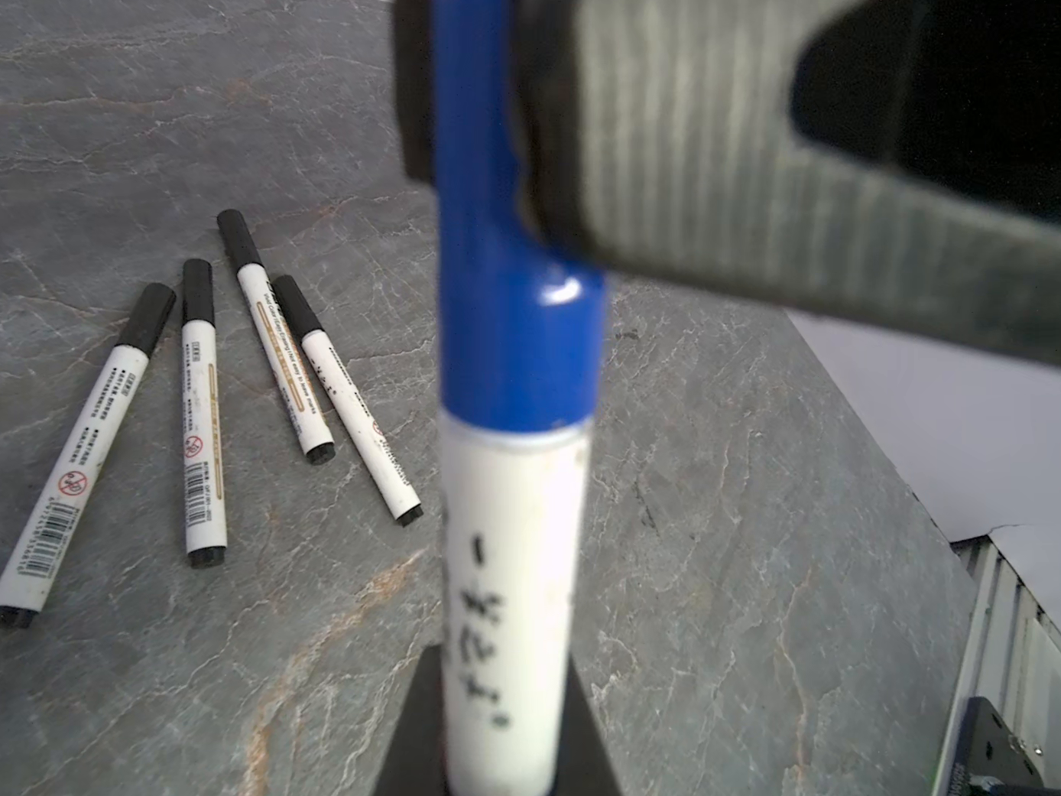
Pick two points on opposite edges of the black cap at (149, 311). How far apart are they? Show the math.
Real size ≈ 3.1 cm
Endpoints: (134, 347), (162, 284)
Size in the image = sqrt((162 - 134)^2 + (347 - 284)^2) = 69 px
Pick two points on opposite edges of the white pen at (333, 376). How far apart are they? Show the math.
Real size ≈ 13.7 cm
Endpoints: (279, 277), (413, 520)
Size in the image = sqrt((413 - 279)^2 + (520 - 277)^2) = 277 px
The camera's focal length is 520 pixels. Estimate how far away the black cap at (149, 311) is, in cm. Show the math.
Distance from the camera = focal length * real size / size in the image = 520 * 3.1 / 69 = 23.4 cm
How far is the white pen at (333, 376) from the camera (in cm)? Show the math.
Distance from the camera = focal length * real size / size in the image = 520 * 13.7 / 277 = 25.7 cm
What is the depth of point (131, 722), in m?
0.179
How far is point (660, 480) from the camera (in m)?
0.357
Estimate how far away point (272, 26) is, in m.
0.372
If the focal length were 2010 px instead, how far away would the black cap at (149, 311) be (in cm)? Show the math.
Distance from the camera = focal length * real size / size in the image = 2010 * 3.1 / 69 = 90.3 cm
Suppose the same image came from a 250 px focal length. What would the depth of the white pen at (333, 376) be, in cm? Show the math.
Distance from the camera = focal length * real size / size in the image = 250 * 13.7 / 277 = 12.4 cm
